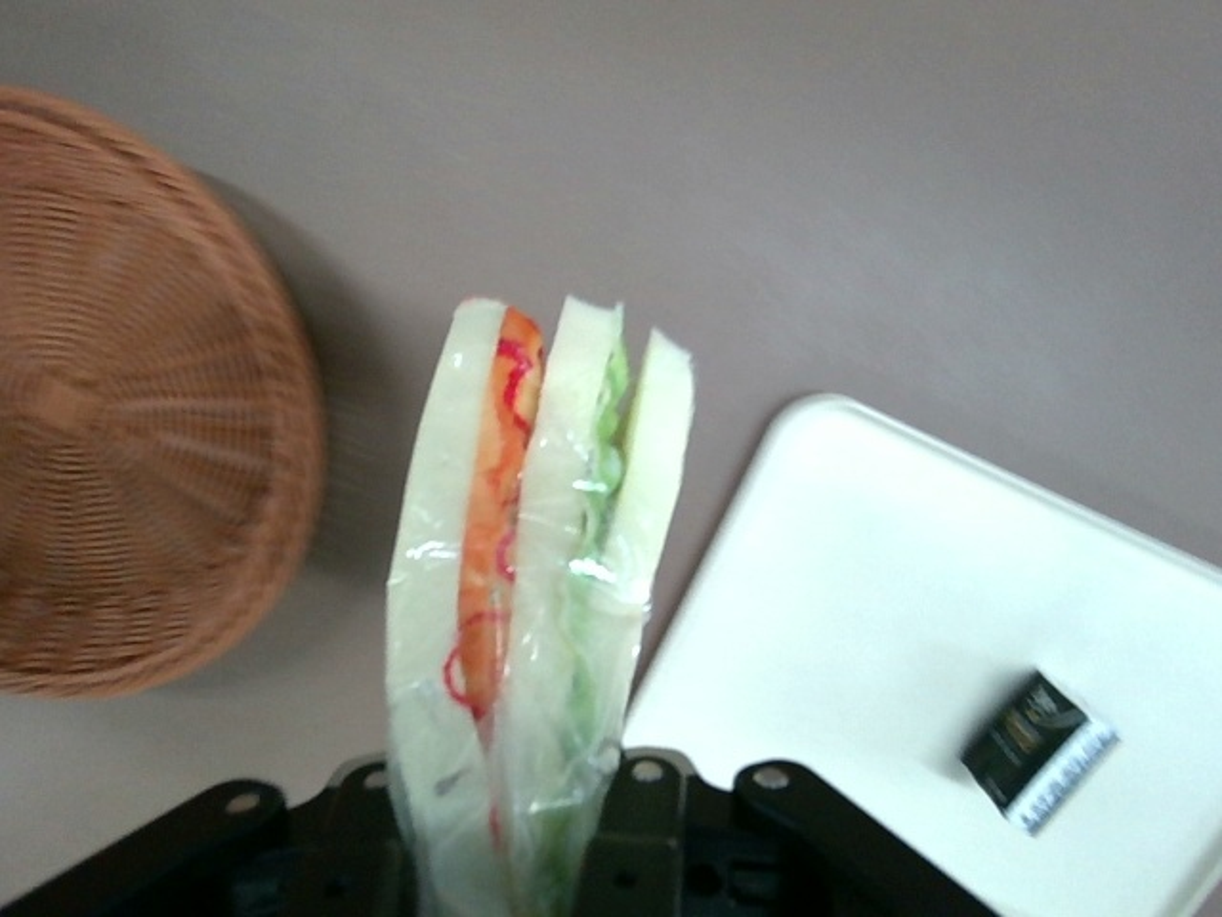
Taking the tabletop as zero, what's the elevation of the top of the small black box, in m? 0.069
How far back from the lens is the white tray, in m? 0.424
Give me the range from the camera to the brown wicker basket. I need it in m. 0.389
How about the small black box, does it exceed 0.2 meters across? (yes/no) No.
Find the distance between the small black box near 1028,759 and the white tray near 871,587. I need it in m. 0.119
